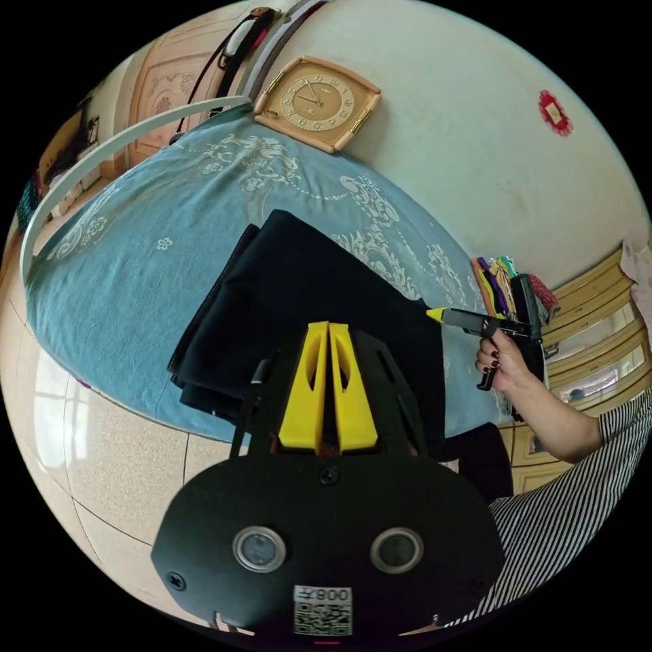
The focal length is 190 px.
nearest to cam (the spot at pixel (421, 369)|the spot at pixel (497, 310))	the spot at pixel (421, 369)
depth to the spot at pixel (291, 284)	11.9 in
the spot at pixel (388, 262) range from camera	23.2 in
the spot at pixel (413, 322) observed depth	18.6 in
